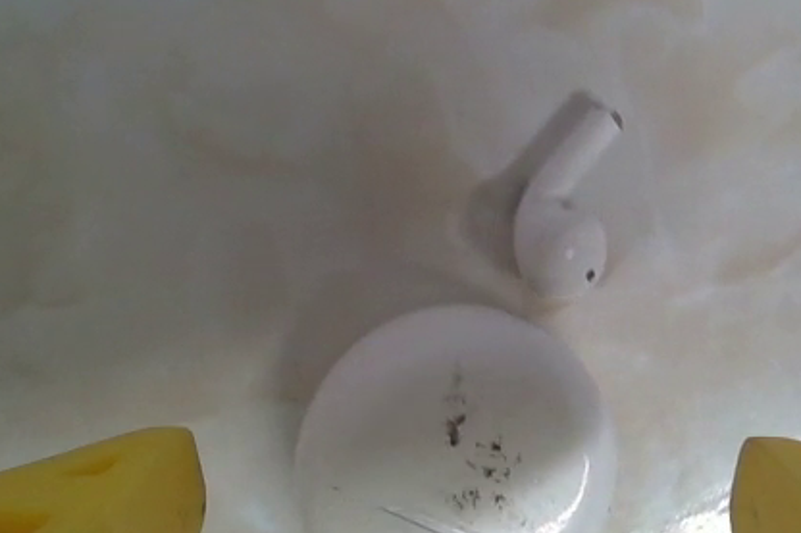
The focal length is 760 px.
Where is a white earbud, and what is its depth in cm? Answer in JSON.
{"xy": [559, 239], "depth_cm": 12.3}
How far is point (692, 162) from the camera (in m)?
0.14
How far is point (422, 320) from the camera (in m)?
0.12
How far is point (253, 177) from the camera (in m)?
0.12
